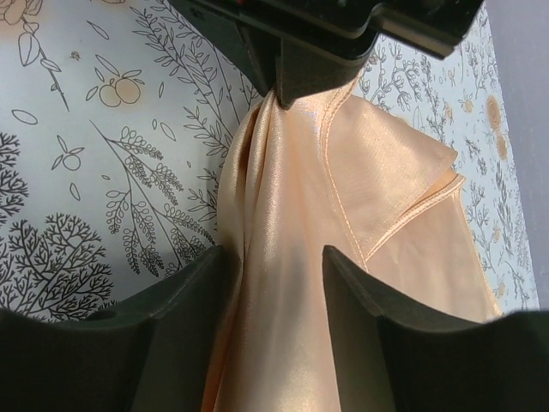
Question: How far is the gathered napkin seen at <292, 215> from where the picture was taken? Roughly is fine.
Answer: about 0.16 m

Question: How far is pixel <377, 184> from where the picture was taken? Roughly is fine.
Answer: about 0.22 m

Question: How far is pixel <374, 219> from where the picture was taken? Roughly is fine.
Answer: about 0.22 m

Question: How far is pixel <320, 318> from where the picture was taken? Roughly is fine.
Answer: about 0.16 m

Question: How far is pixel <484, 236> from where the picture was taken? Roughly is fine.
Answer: about 0.34 m

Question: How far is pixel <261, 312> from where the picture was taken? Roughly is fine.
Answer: about 0.14 m

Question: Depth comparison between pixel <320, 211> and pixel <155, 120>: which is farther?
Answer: pixel <320, 211>

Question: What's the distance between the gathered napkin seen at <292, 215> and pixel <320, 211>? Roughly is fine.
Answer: about 0.03 m

